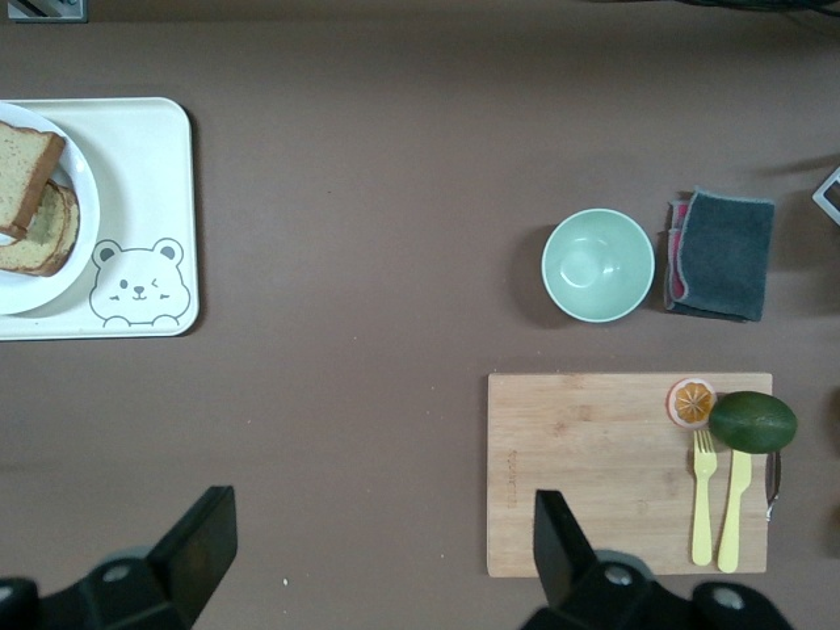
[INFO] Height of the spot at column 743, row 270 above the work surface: 0.019 metres
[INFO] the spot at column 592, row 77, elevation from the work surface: 0.000 metres
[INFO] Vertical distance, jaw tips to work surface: 0.425 metres
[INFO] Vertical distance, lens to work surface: 0.586 metres
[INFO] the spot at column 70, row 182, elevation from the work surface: 0.026 metres
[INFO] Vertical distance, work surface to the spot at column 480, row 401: 0.000 metres
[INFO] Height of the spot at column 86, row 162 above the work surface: 0.028 metres
